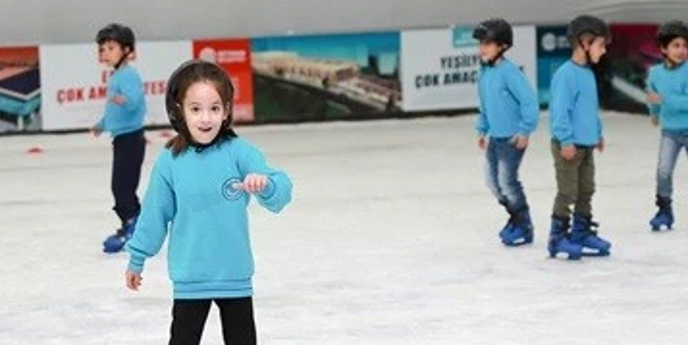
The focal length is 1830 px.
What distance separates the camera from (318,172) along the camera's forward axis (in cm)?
1644

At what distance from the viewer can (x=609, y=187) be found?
14328 millimetres

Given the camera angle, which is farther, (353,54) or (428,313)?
(353,54)

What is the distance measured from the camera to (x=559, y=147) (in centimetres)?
1079

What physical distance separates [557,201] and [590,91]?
67 cm

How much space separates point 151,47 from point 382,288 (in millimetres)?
12421

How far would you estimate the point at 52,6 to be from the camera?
21.8m

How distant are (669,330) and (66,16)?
1470 centimetres

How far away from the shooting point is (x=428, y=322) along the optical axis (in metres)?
8.49

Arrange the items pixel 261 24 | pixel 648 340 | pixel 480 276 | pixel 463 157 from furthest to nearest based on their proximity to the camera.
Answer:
1. pixel 261 24
2. pixel 463 157
3. pixel 480 276
4. pixel 648 340

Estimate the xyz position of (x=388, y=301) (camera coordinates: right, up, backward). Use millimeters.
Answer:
(220, -643, -9127)

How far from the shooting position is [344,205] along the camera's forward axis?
13619 millimetres

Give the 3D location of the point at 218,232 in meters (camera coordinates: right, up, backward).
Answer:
(-0.39, -0.19, -5.70)

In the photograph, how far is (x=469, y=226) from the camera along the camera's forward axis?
39.5ft

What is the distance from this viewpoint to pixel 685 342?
788 cm

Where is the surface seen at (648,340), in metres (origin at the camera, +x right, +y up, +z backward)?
(1.31, -0.72, -7.94)

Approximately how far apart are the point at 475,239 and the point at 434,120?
439 inches

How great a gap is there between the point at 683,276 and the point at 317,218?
12.1 ft

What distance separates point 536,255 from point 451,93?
1233cm

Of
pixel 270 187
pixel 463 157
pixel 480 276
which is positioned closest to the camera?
pixel 270 187

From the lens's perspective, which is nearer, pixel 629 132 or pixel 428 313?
pixel 428 313

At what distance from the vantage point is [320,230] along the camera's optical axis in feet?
39.9

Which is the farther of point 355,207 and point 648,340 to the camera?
point 355,207
